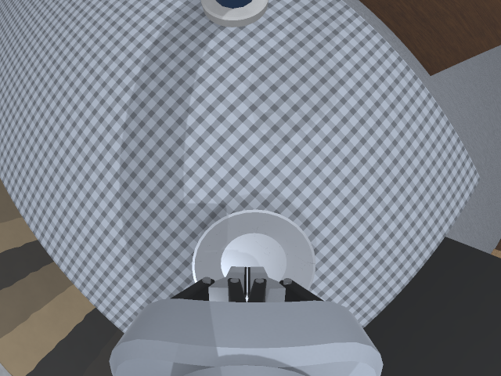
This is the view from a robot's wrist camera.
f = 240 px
Operator: From the fingertips, how would one move along the gripper's axes to arrive at pixel (107, 204)?
Robot: 0.189 m left; 0.021 m up; 0.142 m forward.
Operator: aim check on the plate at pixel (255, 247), tolerance 0.014 m
Robot: No.
Operator: The plate — how far ahead of the fingertips along the approach axis?
Robot: Approx. 0.140 m.
Operator: Would pixel (210, 52) remain out ahead of the end effector after it moves 0.087 m forward?
Robot: Yes.
Operator: My fingers vs pixel (122, 319): how far apart, left to right?
Robot: 0.196 m left.
